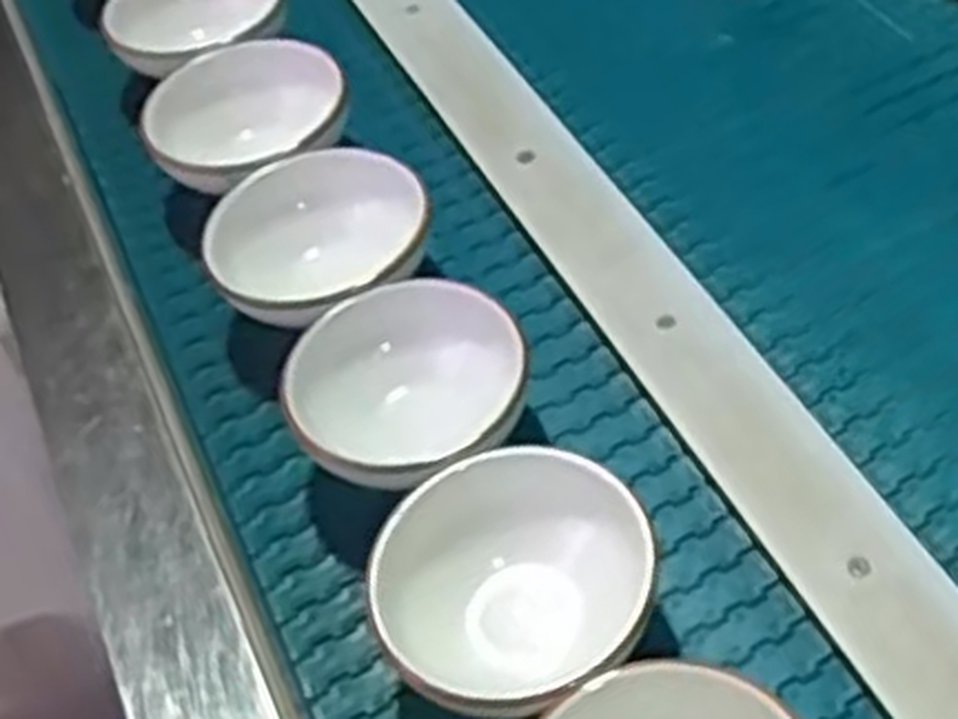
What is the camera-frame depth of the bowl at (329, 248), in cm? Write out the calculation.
Edge pixels: (202, 235), (427, 235)
Actual size parallel to the image plane: about 11.3 cm
Apparent size = 427 - 202 = 225 px
Focal length: about 1280 px
Distance from the camera = focal length * actual size / apparent size = 1280 * 11.3 / 225 = 64.3 cm
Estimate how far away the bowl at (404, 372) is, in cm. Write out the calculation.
Edge pixels: (279, 388), (526, 387)
Actual size parallel to the image plane: about 11.1 cm
Apparent size = sqrt((526 - 279)^2 + (388 - 387)^2) = 247 px
Distance from the camera = focal length * actual size / apparent size = 1280 * 11.1 / 247 = 57.5 cm
